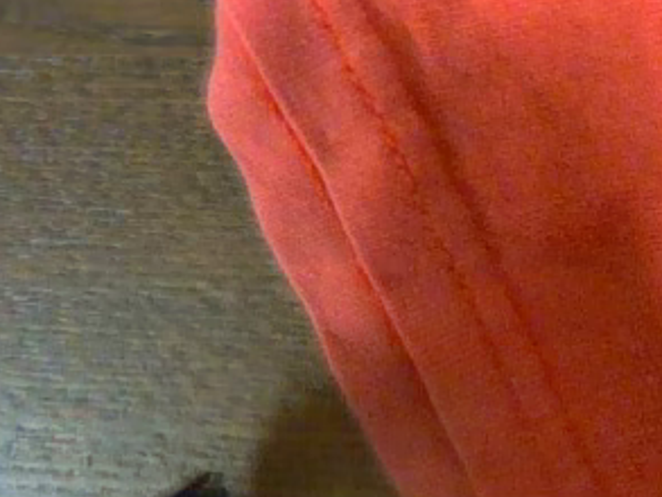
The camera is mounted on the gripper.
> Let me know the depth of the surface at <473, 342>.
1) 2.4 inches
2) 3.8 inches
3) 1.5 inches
2
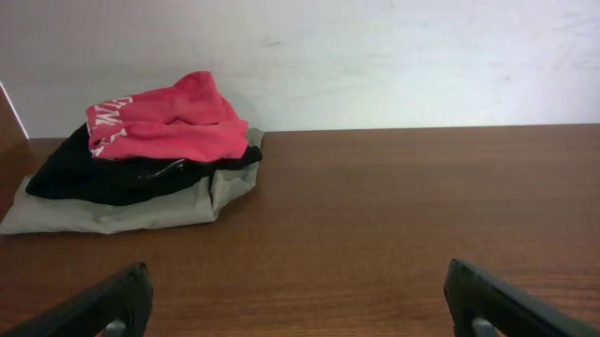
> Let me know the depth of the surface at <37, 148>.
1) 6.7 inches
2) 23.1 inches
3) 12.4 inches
2
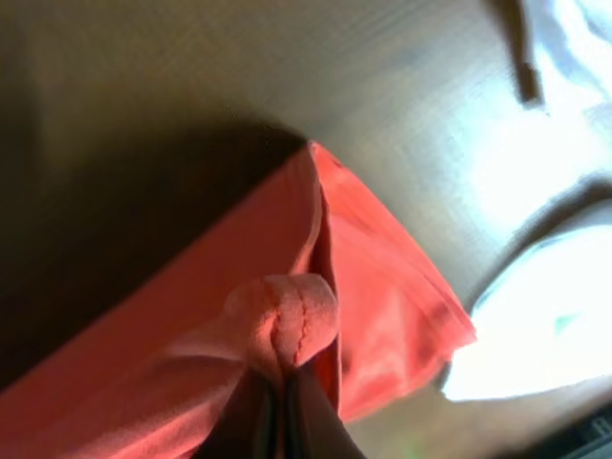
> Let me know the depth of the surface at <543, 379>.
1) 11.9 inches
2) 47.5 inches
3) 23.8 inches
1
